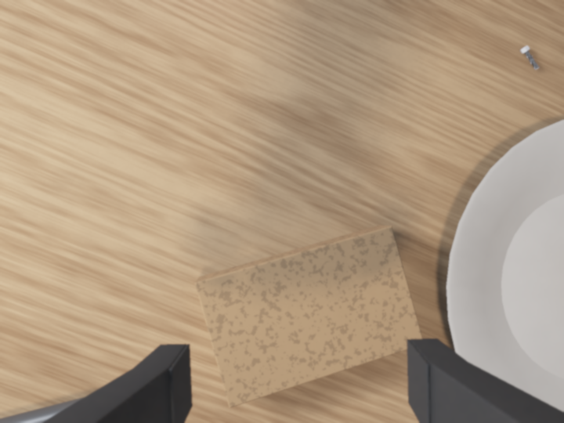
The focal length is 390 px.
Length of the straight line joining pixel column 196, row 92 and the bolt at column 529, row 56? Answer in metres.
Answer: 0.236
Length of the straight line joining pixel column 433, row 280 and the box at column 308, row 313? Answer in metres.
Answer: 0.097
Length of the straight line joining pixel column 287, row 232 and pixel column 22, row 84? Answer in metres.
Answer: 0.191
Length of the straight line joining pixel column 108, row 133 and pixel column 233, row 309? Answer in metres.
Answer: 0.136
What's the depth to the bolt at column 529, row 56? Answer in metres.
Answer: 0.275
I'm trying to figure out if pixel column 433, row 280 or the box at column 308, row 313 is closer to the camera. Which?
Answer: box at column 308, row 313
